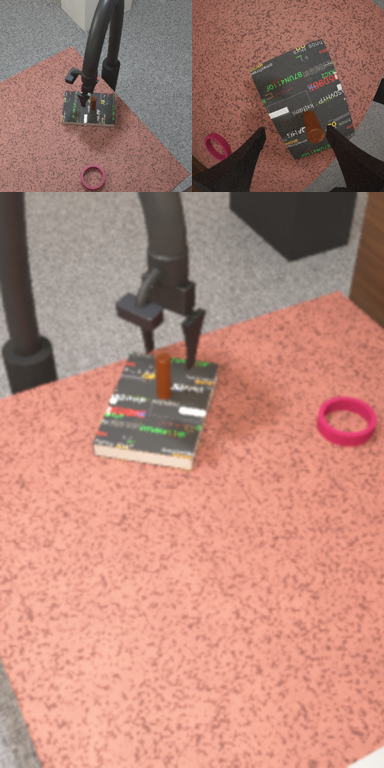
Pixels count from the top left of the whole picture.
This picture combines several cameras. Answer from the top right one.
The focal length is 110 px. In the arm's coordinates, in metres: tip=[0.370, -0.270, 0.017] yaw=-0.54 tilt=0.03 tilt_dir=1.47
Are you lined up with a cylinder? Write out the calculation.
Cylinder: at (313, 127)
Spot straight below the gripper: (295, 107)
Offset right in the image ≈ 0.023 m
Offset up in the image ≈ -0.005 m
Image right, in the arm's axes = (cos(yaw), sin(yaw)) = (cos(-0.54), sin(-0.54)) = (0.858, -0.514)
Image up, in the arm's axes = (-sin(yaw), cos(yaw)) = (0.514, 0.858)
Move = offset right × image right + offset up × image up = 0.023 × (0.858, -0.514) + (-0.005) × (0.514, 0.858) = (0.017, -0.016) m
Target = tip + move = (0.370, -0.270) + (0.017, -0.016) = (0.387, -0.286) m
Distance to move = √(0.017² + (-0.016)²) = 0.023 m
Lined up (within 0.02 m)? 0.023 ≥ 0.02, so no
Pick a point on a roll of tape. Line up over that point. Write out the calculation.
Roll of tape: at (221, 142)
Spot straight below the gripper: (295, 107)
Offset right in the image ≈ -0.210 m
Offset up in the image ≈ -0.112 m
Image right, in the arm's axes = (cos(yaw), sin(yaw)) = (cos(-0.54), sin(-0.54)) = (0.858, -0.514)
Image up, in the arm's axes = (-sin(yaw), cos(yaw)) = (0.514, 0.858)
Move = offset right × image right + offset up × image up = -0.210 × (0.858, -0.514) + (-0.112) × (0.514, 0.858) = (-0.238, 0.012) m
Target = tip + move = (0.370, -0.270) + (-0.238, 0.012) = (0.132, -0.258) m
Distance to move = √((-0.238)² + 0.012²) = 0.238 m
Lined up before moving (within 0.02 m)? 0.238 ≥ 0.02, so no
